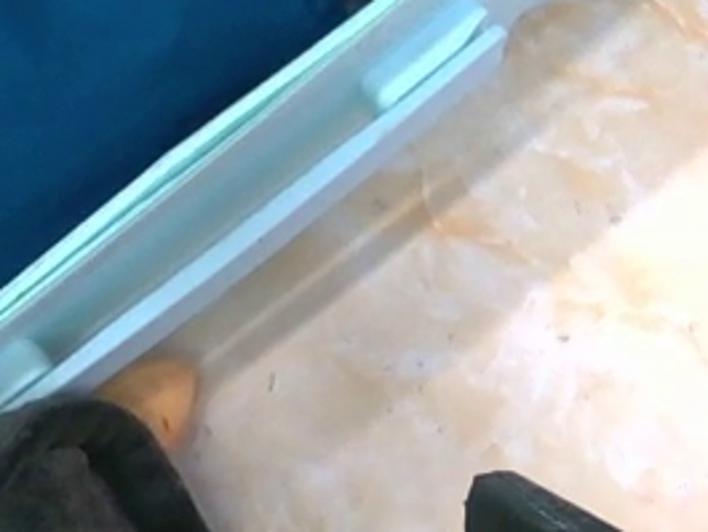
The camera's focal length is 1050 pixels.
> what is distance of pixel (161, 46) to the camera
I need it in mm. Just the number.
307
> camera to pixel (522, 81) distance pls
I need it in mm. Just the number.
438
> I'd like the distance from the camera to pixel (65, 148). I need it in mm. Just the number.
305
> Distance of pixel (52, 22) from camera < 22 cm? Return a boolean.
false
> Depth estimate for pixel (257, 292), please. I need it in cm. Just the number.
40.9
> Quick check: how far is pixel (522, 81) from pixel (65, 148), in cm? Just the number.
20.4
